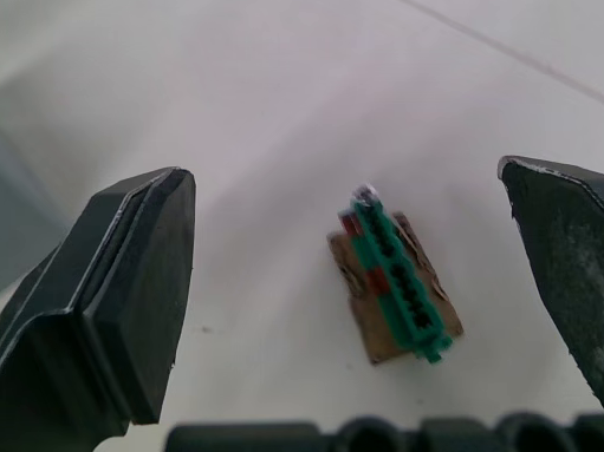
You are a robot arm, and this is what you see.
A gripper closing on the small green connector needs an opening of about 1.4 centimetres.
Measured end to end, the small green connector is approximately 5.3 centimetres.
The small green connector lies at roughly 12.5 centimetres from the camera.
